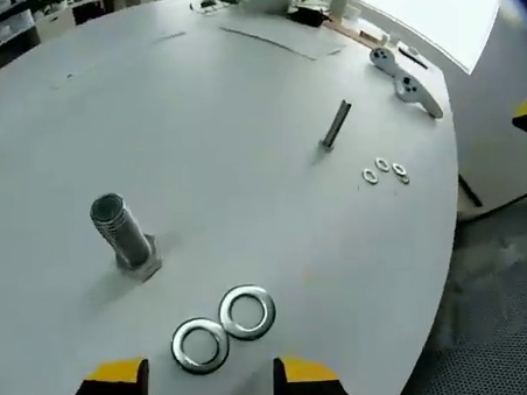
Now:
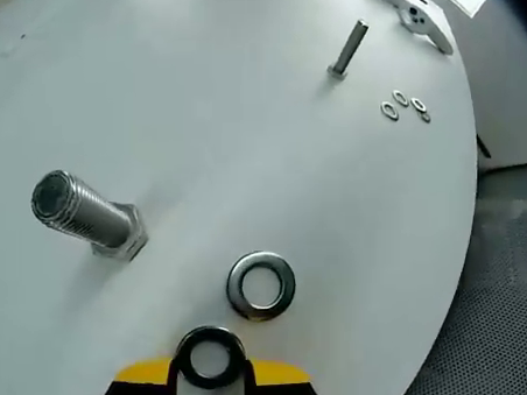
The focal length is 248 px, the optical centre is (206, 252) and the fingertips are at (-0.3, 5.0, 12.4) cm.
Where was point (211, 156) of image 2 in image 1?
[217, 207]
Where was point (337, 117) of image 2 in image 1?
[323, 182]
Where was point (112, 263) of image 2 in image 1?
[128, 281]
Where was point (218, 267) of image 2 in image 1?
[216, 294]
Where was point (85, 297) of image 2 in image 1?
[100, 307]
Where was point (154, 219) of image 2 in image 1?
[166, 251]
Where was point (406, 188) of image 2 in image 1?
[381, 241]
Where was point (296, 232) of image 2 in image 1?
[284, 273]
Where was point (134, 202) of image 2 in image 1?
[154, 234]
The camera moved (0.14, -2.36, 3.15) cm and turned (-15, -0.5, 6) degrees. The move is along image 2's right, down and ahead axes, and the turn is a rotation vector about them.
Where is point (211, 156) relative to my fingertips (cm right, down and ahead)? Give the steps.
Match in image 1: (217, 207)
Lens distortion: too large to triangulate
Depth by eye ≈ 13.7 cm
Right of the camera ≈ 0.3 cm
Down from the camera ≈ -5.6 cm
From the fingertips = (right, down, depth) − fingertips = (0.3, -5.6, 13.7) − (-0.3, 5.0, 12.4) = (0.6, -10.6, 1.3) cm
Between the fingers? no
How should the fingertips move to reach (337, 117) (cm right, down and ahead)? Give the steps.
Match in image 1: (323, 182)
Lens distortion: too large to triangulate
Depth by eye ≈ 13.9 cm
Right of the camera ≈ 9.4 cm
Down from the camera ≈ -9.6 cm
From the fingertips = (right, down, depth) − fingertips = (9.4, -9.6, 13.9) − (-0.3, 5.0, 12.4) = (9.7, -14.6, 1.5) cm
Between the fingers? no
